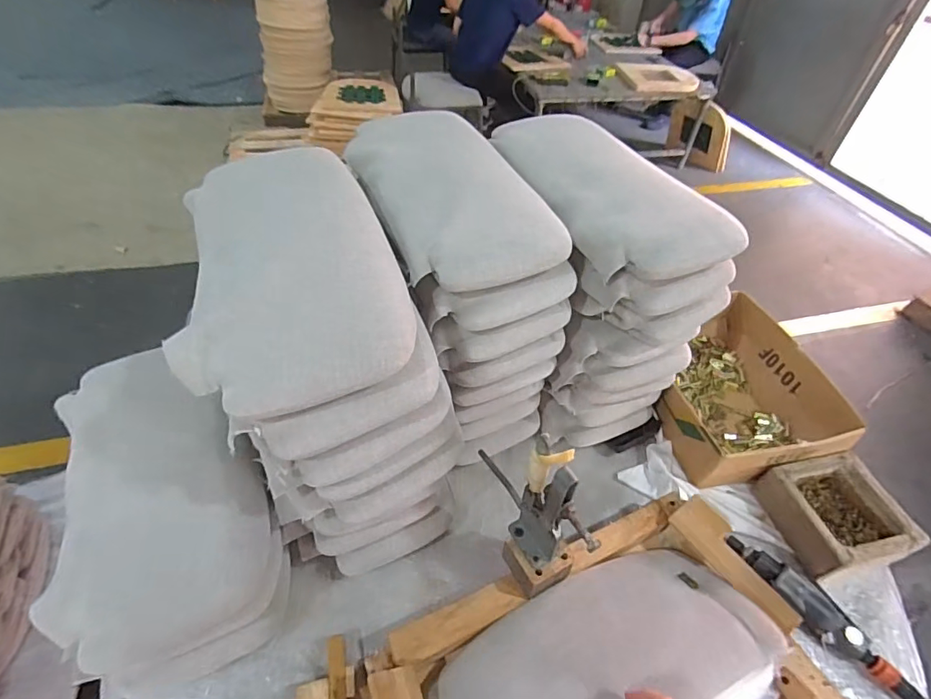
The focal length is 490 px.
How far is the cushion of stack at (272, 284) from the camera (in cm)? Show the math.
Edges: (288, 149), (288, 414)
True size ≈ 30.6 cm
Size in pixels = 414 - 149 = 265 px
Depth = focal length · true size / size in pixels = 490 · 30.6 / 265 = 56.6 cm
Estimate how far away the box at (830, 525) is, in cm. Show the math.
Edges: (752, 485), (930, 541)
True size ≈ 29.9 cm
Size in pixels = √((930 - 752)² + (541 - 485)²) = 187 px
Depth = focal length · true size / size in pixels = 490 · 29.9 / 187 = 78.3 cm
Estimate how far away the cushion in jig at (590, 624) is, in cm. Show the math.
Edges: (458, 652), (787, 650)
True size ≈ 39.4 cm
Size in pixels = √((787 - 458)² + (652 - 650)²) = 329 px
Depth = focal length · true size / size in pixels = 490 · 39.4 / 329 = 58.7 cm
